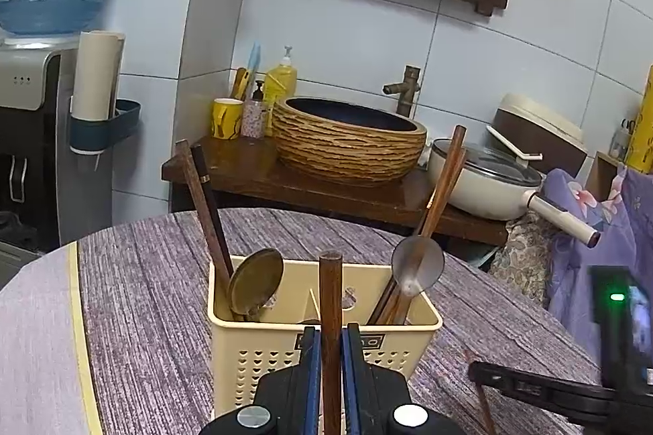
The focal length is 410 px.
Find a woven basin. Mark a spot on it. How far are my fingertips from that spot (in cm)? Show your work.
Where the fingertips would meet: at (329, 339), depth ≈ 13.1 cm
Woven basin: at (330, 139), depth ≈ 83.4 cm
Ahead = object depth - fingertip depth = 83.4 - 13.1 = 70.3 cm
Right of the fingertips ≈ 0.1 cm
Down from the fingertips ≈ -22.4 cm
Distance = sqrt(ahead^2 + right^2 + down^2) = sqrt(70.3^2 + 0.1^2 + (-22.4)^2) = 73.8 cm
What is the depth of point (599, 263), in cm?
82.1
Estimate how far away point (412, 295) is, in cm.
27.1
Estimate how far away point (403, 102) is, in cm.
111.4
